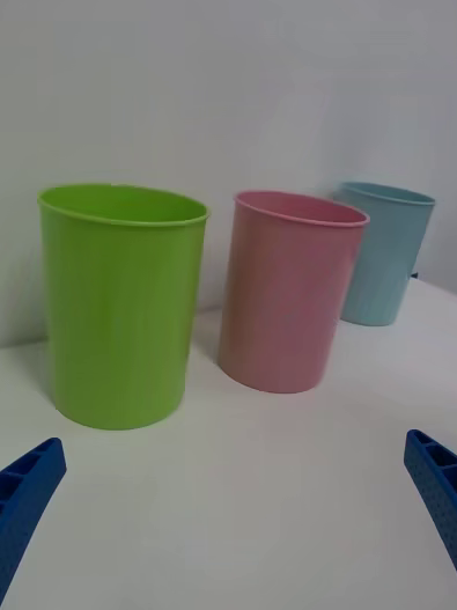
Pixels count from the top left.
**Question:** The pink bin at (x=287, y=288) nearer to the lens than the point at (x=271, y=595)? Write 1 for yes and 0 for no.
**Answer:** 0

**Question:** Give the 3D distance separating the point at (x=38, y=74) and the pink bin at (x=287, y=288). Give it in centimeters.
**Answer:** 35.2 cm

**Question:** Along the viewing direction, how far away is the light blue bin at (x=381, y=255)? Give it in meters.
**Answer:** 0.744 m

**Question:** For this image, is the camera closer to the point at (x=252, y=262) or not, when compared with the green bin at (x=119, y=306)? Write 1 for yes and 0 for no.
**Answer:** 0

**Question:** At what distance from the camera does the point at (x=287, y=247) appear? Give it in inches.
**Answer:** 19.2 in

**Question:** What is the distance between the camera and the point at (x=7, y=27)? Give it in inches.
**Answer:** 18.2 in

